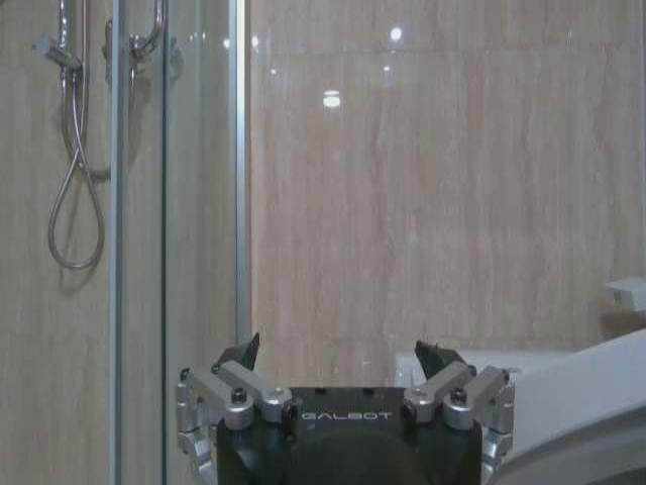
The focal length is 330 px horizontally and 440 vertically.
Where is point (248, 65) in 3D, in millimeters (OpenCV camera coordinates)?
(-194, -359, 867)

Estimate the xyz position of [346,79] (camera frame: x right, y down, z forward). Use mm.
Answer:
(66, -332, 868)

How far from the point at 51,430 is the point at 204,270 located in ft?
1.968

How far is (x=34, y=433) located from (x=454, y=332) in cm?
108.0

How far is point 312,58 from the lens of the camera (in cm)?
87.6

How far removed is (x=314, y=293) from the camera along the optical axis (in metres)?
0.812

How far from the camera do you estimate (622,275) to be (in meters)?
0.783

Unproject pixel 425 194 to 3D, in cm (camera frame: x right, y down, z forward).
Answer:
(26.5, -9.9, 83.3)

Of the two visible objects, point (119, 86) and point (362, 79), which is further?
point (362, 79)

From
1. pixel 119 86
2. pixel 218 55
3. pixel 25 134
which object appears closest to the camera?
pixel 119 86

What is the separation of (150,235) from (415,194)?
0.618 metres

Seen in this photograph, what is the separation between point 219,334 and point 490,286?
2.142 feet

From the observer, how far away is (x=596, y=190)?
2.655 feet

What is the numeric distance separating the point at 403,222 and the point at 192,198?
502mm

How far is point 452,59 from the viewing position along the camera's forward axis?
2.828 feet

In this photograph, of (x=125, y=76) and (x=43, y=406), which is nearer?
(x=125, y=76)

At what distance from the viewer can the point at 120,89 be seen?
1.437ft

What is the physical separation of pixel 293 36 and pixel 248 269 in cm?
48.3

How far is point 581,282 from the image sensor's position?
2.603ft

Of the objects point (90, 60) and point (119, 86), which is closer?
point (119, 86)

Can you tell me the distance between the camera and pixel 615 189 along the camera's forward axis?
80.4 cm

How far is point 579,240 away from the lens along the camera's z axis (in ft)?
2.629

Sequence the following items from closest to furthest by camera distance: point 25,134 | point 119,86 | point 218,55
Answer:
1. point 119,86
2. point 218,55
3. point 25,134
